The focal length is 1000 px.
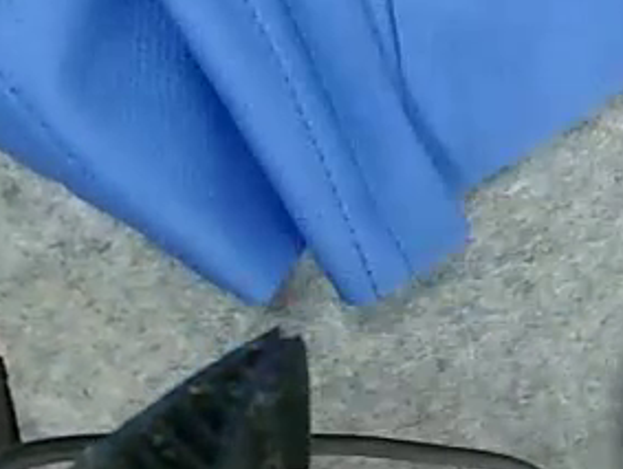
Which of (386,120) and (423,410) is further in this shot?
(423,410)

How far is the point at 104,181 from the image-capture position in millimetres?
157

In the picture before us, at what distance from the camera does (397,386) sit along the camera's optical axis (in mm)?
192

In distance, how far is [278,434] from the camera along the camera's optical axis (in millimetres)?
125

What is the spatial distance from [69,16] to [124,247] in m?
0.042

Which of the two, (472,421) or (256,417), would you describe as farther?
(472,421)

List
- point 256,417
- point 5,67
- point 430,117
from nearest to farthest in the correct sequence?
point 256,417
point 5,67
point 430,117

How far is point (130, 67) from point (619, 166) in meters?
0.087

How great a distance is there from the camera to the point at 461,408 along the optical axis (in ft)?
0.644

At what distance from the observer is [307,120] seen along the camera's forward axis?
0.156 m

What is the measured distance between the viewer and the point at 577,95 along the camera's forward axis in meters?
0.172

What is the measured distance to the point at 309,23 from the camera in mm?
159

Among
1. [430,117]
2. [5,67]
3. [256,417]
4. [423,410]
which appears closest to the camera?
[256,417]

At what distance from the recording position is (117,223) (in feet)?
0.564

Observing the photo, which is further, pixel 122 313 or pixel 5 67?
pixel 122 313

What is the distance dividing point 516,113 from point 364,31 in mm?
32

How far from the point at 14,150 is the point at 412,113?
0.066m

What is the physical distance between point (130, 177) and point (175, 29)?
0.024 m

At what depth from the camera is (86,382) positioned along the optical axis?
0.182m

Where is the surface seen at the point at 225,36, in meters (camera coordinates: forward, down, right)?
(0.150, -0.030, -0.013)

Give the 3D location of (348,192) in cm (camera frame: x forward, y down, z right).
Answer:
(16.1, -0.7, 0.6)

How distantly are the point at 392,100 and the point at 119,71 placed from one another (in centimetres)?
4.4

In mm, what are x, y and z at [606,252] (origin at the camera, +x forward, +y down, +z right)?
(185, 3, 55)
